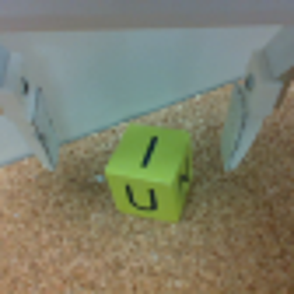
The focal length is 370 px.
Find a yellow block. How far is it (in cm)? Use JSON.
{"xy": [152, 180], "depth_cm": 15.9}
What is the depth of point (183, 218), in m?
0.18
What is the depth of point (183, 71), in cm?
24.2
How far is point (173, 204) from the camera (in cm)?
16.8
